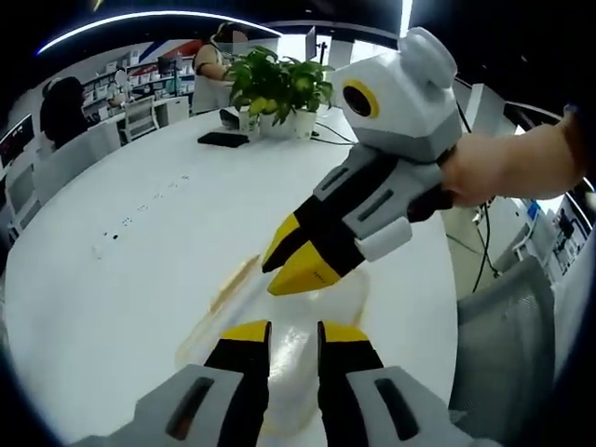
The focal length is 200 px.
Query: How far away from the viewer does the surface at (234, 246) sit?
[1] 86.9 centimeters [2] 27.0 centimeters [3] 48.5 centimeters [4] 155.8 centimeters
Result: 2
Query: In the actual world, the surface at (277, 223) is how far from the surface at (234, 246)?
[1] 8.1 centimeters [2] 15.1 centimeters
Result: 1
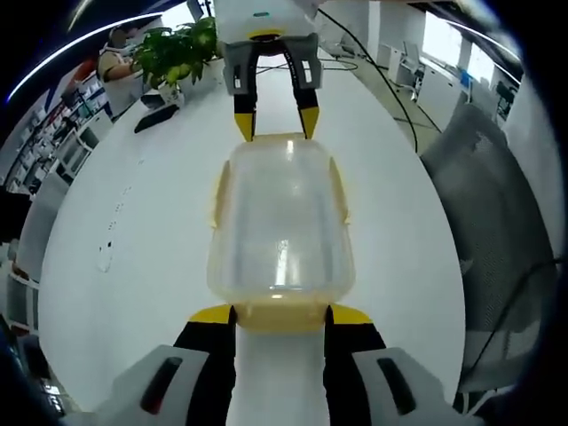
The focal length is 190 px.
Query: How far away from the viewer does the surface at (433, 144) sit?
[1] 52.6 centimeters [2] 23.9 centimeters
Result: 2
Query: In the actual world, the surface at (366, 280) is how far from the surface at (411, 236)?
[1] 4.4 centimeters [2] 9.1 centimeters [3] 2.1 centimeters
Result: 2
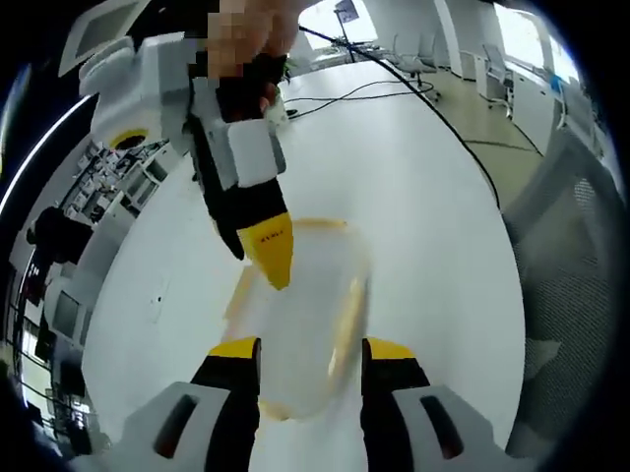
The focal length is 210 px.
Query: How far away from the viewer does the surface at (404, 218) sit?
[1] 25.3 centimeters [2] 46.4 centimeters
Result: 1
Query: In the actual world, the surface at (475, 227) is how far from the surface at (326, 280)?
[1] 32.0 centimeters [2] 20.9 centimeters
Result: 2
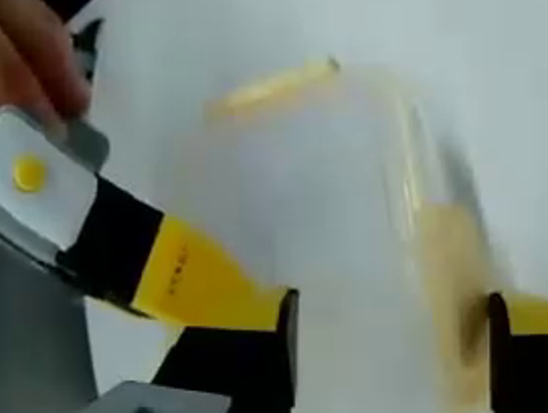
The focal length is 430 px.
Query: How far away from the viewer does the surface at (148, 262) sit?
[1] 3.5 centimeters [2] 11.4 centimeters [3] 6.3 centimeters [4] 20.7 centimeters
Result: 2
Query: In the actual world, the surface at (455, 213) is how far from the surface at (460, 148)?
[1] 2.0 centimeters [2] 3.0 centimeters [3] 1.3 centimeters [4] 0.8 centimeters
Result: 2
